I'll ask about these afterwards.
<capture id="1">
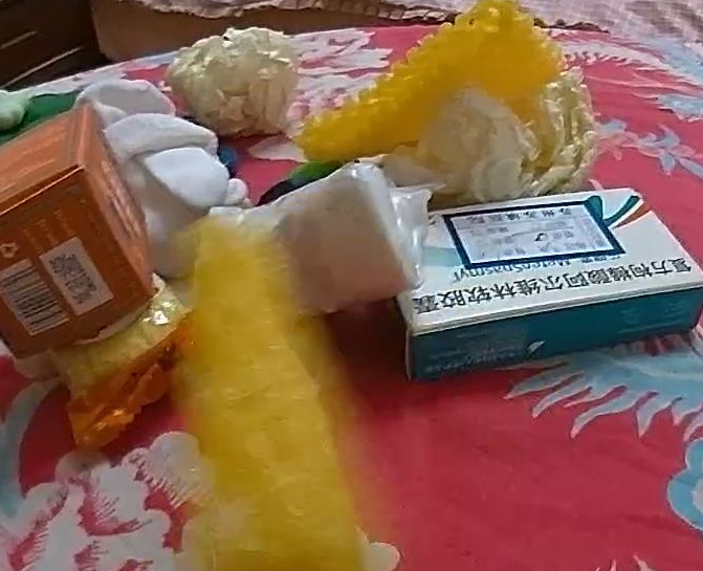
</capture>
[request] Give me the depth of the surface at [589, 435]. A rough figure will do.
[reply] Approximately 15 centimeters.
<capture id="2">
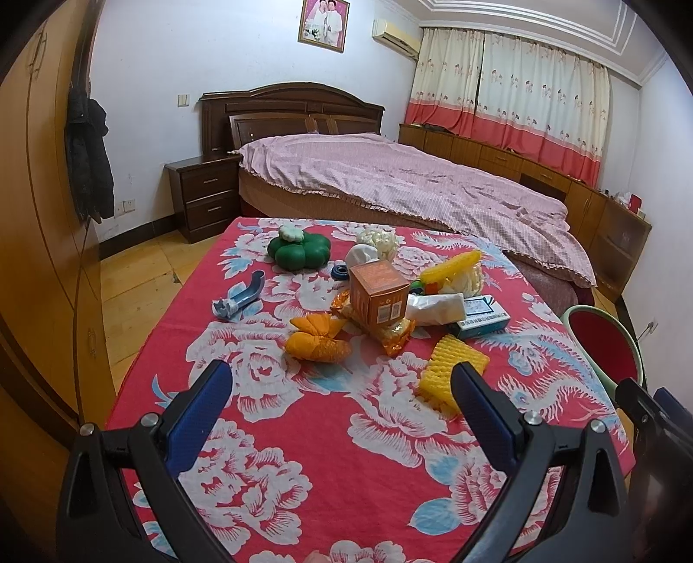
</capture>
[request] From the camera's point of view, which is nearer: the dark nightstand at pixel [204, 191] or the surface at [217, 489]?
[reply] The surface at [217, 489] is closest.
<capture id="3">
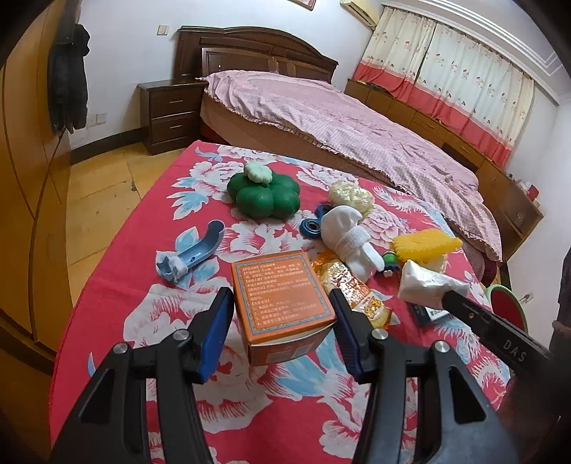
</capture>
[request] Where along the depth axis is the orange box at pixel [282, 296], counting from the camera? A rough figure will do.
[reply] I'd say 10 centimeters.
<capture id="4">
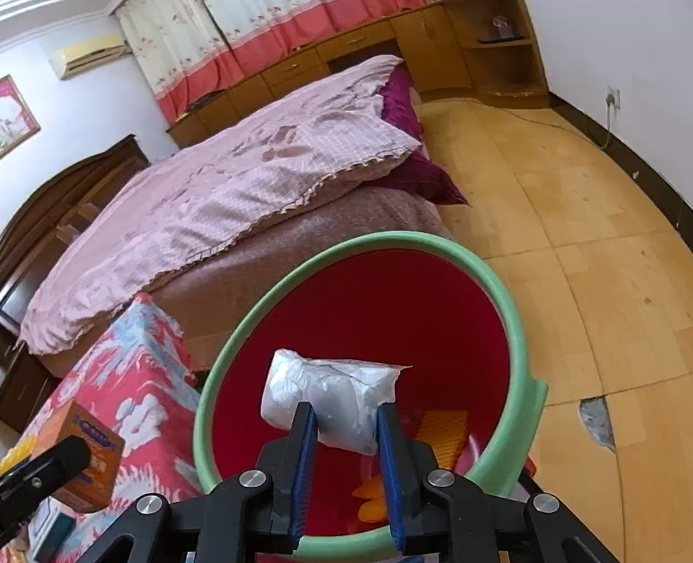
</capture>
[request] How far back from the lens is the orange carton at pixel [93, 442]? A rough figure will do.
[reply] About 14 centimeters.
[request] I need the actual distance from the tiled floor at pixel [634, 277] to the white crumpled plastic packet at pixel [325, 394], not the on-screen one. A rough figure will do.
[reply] The distance is about 99 centimeters.
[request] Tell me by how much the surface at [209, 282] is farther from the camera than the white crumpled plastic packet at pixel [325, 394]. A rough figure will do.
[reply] That's about 58 centimeters.
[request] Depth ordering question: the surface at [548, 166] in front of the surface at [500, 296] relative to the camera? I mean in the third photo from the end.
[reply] no
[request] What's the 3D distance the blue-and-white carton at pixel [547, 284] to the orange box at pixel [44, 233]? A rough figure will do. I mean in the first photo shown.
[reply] Roughly 13 centimeters in a straight line.
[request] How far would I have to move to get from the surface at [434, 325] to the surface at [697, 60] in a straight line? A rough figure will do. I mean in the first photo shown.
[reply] Best guess: 34 centimeters.
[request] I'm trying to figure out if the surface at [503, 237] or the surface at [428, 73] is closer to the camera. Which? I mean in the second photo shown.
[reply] That would be the surface at [503, 237].
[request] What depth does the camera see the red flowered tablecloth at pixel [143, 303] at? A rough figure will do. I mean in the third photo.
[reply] Roughly 15 centimeters.
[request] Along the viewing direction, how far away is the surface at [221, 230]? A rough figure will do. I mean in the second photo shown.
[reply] Somewhere near 164 centimeters.
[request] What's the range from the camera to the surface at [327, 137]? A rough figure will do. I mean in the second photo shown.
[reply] The surface at [327, 137] sits about 197 centimeters away.
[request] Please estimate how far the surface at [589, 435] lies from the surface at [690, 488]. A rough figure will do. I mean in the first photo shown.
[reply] That's roughly 3 centimeters.
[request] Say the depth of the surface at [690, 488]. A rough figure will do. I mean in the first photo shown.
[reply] Maybe 13 centimeters.
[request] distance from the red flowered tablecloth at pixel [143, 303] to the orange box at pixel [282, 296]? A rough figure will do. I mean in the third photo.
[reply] That's roughly 13 centimeters.
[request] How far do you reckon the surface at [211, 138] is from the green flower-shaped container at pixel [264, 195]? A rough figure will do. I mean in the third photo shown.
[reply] approx 138 centimeters
